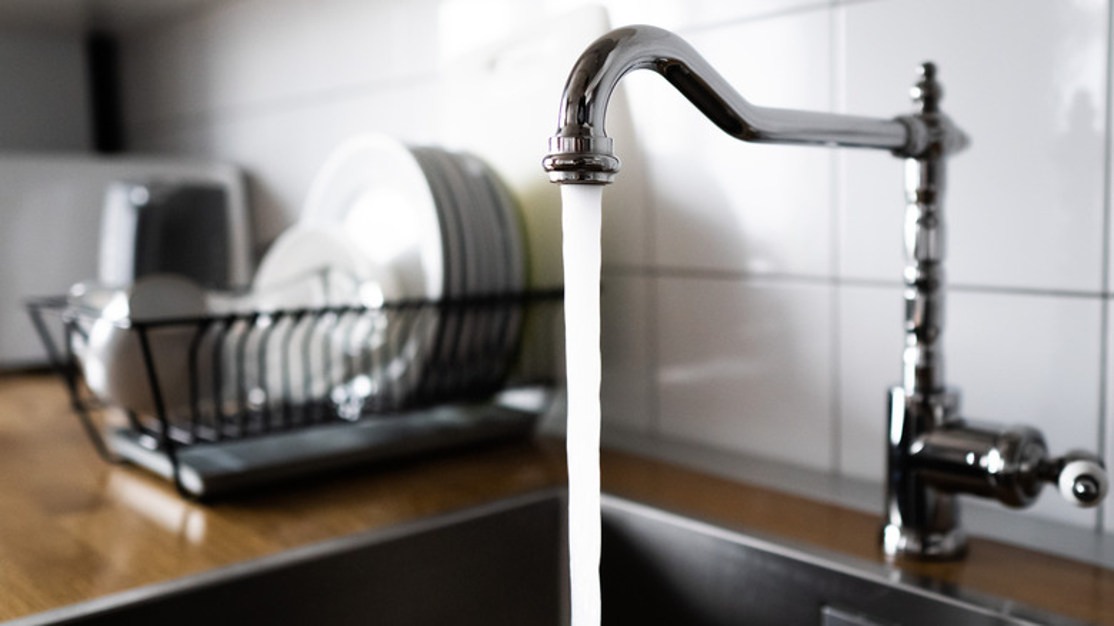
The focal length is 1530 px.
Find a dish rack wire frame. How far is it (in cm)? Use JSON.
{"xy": [313, 409], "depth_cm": 120.8}
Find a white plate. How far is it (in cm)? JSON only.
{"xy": [383, 210], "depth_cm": 124.9}
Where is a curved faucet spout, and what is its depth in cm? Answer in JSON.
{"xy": [711, 100], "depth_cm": 85.1}
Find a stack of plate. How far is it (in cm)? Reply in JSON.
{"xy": [409, 255], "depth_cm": 122.3}
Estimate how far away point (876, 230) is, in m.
1.07
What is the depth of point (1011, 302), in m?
1.00
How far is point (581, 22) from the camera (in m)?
1.19
